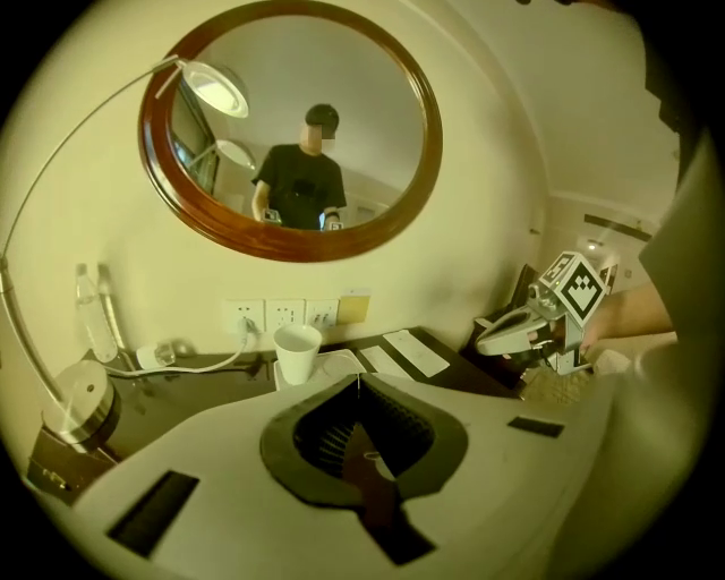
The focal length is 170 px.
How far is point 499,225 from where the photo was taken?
0.86m

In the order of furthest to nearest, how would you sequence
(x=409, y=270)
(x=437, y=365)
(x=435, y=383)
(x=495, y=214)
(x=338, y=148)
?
(x=495, y=214)
(x=409, y=270)
(x=437, y=365)
(x=435, y=383)
(x=338, y=148)

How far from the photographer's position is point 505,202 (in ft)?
2.74

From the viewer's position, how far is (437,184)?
1.658 feet

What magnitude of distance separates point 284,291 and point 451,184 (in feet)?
2.21

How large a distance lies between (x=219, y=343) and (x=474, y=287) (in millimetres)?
1171

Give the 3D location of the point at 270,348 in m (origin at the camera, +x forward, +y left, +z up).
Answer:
(0.410, 0.227, -0.161)

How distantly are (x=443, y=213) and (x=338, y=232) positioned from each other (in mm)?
431

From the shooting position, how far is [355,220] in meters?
0.40

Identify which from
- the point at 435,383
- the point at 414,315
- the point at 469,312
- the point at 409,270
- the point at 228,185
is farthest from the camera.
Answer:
the point at 469,312

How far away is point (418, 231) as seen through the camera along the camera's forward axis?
53.0 cm

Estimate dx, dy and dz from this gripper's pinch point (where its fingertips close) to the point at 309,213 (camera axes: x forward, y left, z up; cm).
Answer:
(23.5, 10.8, 21.2)

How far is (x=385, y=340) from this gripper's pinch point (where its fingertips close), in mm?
474

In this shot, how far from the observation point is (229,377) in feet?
0.96

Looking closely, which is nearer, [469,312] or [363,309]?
[363,309]

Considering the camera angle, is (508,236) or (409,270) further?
(508,236)

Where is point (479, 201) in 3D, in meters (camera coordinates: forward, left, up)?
(0.666, -0.590, 0.414)

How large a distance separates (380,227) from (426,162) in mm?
284

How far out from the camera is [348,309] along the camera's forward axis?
49.4 centimetres

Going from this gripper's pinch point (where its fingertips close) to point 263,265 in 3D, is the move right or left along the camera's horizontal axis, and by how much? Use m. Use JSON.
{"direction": "left", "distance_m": 0.210}

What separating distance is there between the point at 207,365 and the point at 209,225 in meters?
0.30

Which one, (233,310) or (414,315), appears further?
(414,315)

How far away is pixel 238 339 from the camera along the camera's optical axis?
0.36 meters

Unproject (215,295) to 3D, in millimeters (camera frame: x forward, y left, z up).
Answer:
(308, 303, -17)

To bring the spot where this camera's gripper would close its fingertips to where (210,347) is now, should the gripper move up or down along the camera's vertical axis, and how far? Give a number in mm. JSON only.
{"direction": "down", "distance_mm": 93}

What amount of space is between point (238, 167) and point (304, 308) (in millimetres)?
347

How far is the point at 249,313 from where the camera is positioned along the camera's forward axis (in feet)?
1.16
